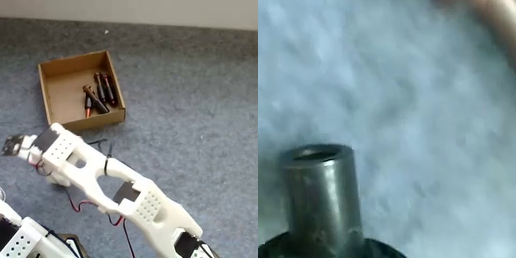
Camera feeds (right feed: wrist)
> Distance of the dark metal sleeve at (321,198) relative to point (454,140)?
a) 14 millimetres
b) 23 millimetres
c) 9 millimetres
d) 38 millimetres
d) 38 millimetres
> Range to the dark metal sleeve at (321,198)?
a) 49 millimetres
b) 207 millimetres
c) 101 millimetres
c) 101 millimetres
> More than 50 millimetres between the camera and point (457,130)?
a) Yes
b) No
a) Yes
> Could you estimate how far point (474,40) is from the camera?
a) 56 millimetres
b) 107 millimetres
b) 107 millimetres
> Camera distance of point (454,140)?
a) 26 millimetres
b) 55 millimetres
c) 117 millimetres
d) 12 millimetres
c) 117 millimetres
